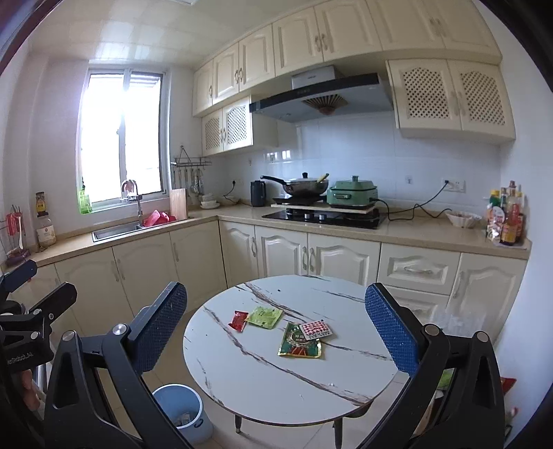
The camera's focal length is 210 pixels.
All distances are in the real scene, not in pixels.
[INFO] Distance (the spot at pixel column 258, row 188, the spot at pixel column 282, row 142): 0.46 m
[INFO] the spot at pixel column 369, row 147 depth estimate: 1.35 m
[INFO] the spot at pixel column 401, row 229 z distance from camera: 0.95 m
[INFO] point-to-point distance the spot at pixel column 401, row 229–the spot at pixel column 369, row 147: 0.69 m
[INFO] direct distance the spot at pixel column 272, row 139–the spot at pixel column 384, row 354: 1.75 m
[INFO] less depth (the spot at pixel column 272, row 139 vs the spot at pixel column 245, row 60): the spot at pixel column 245, row 60
